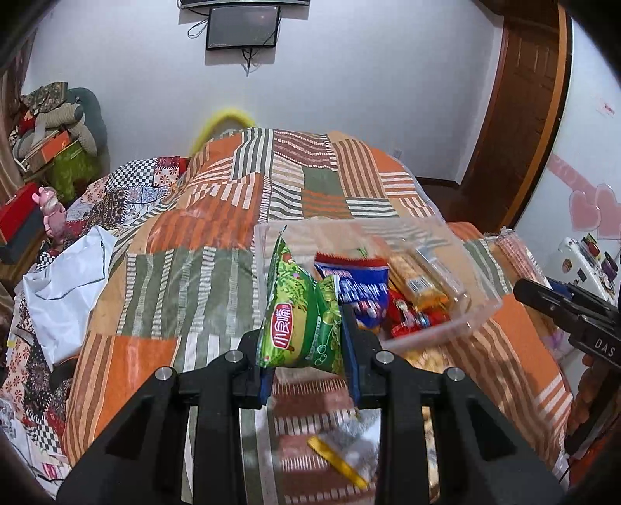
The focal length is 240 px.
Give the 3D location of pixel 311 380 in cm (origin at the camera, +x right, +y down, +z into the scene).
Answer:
(0.0, 12.5, 20.7)

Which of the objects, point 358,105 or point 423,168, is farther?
point 423,168

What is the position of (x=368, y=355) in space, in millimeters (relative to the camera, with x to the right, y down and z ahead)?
(20, 37, 78)

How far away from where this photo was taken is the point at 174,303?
0.815ft

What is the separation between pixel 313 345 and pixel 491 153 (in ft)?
7.674

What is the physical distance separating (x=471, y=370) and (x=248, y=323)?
26.8cm

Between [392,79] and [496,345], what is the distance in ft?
5.656

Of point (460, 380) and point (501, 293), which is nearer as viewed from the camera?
point (460, 380)

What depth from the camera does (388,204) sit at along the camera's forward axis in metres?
0.595

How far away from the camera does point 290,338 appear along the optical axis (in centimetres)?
7.7

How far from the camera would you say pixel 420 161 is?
1866 millimetres

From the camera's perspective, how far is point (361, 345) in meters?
0.083

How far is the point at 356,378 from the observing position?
0.069 meters

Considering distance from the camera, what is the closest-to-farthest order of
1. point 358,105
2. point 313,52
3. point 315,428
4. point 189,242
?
point 315,428, point 189,242, point 313,52, point 358,105

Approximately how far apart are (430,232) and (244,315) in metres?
0.275

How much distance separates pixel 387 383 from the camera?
0.064 meters

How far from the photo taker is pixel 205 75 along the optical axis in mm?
1010

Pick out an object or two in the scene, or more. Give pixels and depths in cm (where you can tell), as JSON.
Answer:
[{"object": "green packet", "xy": [301, 319], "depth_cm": 8.4}, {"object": "clear bin", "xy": [446, 330]}, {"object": "bed quilt", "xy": [186, 280], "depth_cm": 26.7}]
